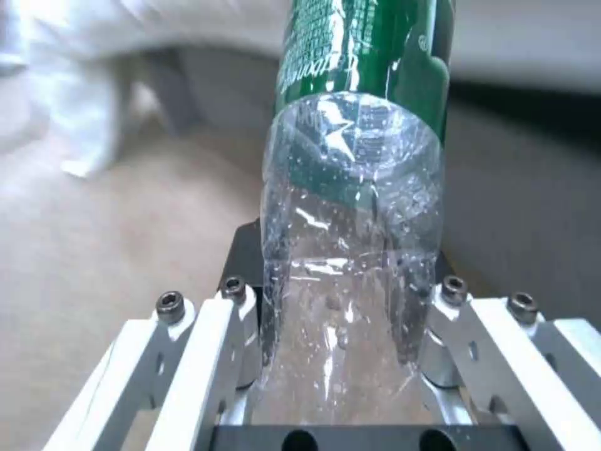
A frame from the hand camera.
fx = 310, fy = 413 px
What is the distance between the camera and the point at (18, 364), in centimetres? Its depth is about 43.2 centimetres.
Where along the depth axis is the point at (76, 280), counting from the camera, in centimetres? The point at (76, 280) sits about 51.2 centimetres away.
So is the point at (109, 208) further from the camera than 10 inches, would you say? yes
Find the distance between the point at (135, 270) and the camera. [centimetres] Depth: 49.9 centimetres.
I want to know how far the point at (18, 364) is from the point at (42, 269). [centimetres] About 15.5 centimetres apart.
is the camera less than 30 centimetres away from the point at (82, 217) no
